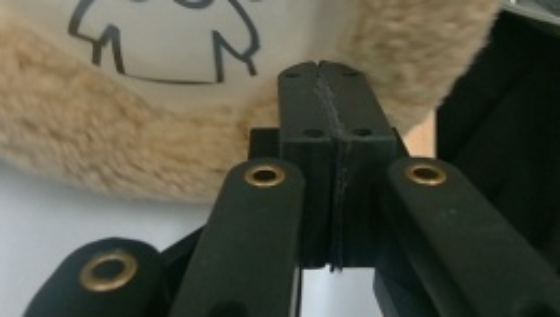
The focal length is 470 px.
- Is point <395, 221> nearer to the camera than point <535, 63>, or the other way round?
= point <395, 221>
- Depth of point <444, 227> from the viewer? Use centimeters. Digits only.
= 6.5
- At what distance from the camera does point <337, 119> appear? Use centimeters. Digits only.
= 9.2
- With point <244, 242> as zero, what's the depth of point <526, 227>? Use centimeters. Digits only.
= 14.1
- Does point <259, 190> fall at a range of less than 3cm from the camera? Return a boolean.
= False
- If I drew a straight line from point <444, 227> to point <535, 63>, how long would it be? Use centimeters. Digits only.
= 21.5
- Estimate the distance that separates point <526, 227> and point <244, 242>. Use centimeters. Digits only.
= 18.2
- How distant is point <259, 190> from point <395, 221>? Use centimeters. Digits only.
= 2.2
